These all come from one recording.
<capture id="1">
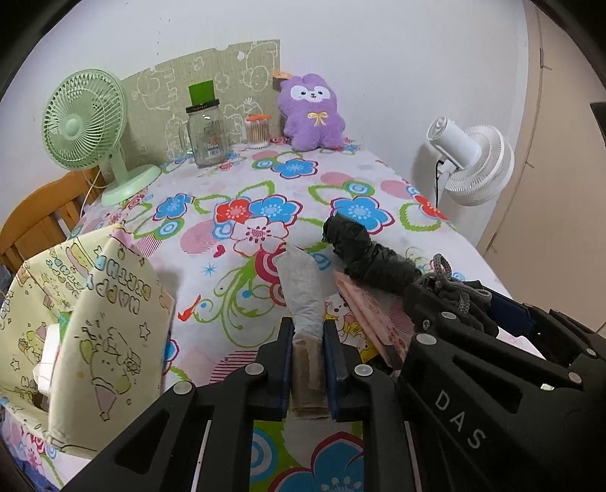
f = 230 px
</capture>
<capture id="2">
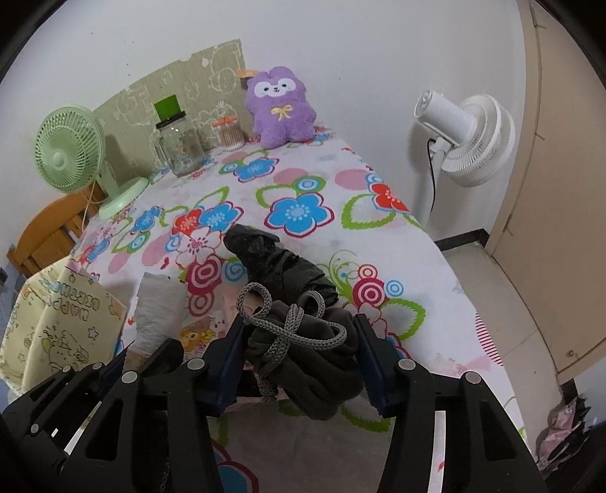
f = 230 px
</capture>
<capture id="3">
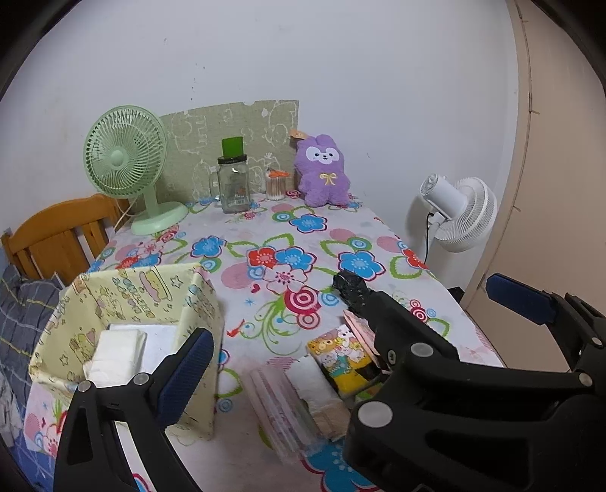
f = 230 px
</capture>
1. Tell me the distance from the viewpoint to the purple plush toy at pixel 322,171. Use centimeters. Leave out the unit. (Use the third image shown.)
56
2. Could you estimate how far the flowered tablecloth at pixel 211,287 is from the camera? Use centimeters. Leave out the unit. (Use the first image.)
21
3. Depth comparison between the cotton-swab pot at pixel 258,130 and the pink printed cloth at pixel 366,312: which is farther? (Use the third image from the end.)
cotton-swab pot
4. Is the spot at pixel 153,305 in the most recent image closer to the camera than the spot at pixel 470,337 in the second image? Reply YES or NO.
NO
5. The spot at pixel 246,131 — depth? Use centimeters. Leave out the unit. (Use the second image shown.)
54
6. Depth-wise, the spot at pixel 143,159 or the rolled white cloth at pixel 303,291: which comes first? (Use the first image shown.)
rolled white cloth at pixel 303,291
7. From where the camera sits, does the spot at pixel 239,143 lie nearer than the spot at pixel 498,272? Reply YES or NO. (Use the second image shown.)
YES
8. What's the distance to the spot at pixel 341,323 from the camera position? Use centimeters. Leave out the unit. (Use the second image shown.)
11
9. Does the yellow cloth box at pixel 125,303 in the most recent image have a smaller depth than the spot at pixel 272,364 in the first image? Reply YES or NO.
NO
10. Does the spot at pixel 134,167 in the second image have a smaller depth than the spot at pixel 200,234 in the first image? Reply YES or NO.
NO
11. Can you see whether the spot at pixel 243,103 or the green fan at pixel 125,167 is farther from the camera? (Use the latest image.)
spot at pixel 243,103
